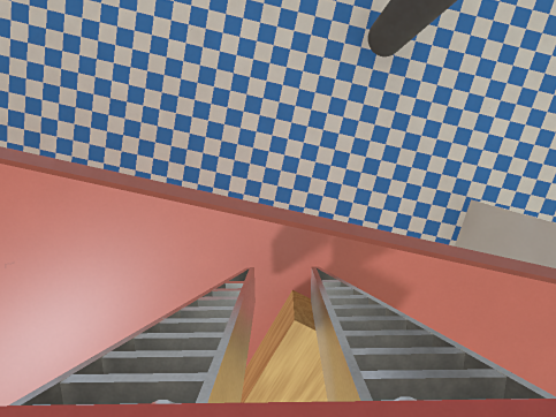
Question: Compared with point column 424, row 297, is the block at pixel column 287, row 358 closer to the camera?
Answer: Yes.

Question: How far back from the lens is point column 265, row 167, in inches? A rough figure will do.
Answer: 30 inches.

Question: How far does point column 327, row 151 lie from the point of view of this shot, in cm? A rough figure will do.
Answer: 75 centimeters.

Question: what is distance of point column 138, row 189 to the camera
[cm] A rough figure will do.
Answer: 14 centimeters.

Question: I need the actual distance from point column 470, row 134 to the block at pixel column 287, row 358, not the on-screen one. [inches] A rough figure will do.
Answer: 33 inches.

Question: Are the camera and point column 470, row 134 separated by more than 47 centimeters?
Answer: Yes.

